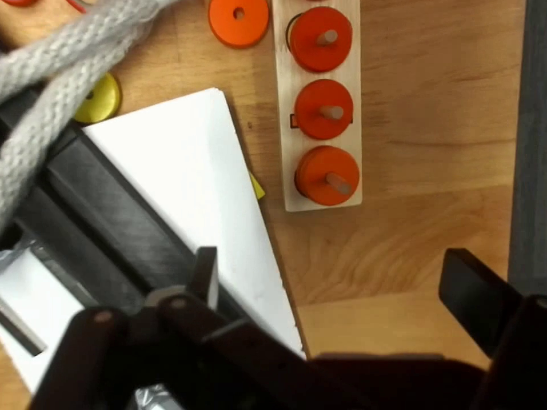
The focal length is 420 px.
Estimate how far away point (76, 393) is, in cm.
8.2
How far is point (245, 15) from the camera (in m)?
0.251
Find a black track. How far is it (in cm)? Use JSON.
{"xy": [107, 209], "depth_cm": 24.8}
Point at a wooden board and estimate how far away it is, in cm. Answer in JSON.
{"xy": [290, 84], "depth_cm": 26.3}
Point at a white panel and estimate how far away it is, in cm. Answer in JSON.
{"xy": [205, 171], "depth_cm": 26.1}
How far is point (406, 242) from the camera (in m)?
0.310
